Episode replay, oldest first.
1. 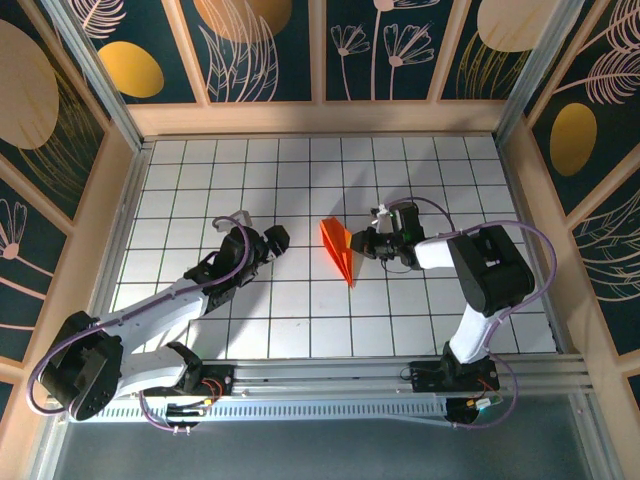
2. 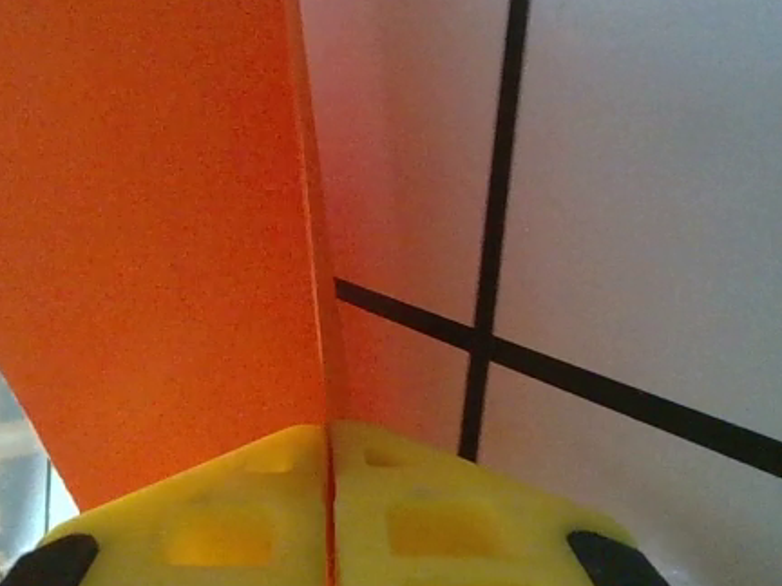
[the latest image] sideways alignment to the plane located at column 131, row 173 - 1.3 inches left
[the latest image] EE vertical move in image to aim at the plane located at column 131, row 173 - Up
